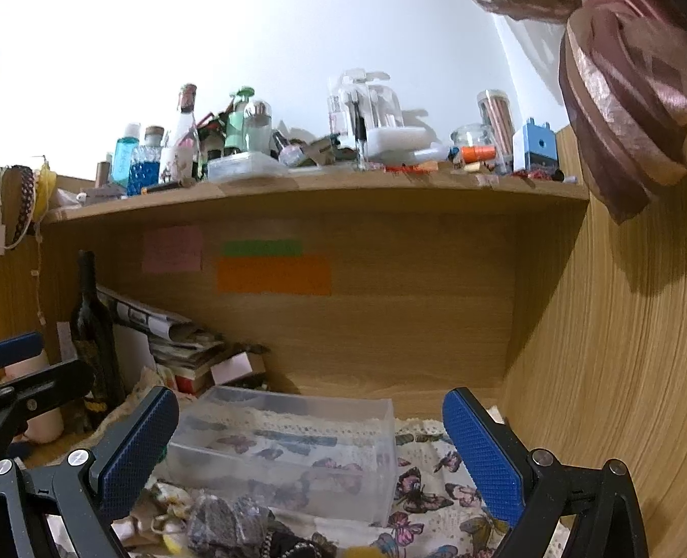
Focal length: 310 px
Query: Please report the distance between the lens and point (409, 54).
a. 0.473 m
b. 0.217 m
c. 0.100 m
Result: a
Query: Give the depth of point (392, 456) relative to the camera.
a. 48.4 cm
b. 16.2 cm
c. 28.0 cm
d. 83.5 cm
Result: c
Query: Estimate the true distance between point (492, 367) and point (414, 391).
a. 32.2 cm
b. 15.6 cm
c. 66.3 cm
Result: b
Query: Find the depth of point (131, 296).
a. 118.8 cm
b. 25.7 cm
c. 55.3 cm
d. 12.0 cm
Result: c
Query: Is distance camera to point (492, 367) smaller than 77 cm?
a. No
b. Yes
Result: b
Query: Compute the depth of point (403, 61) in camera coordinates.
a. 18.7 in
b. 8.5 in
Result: a
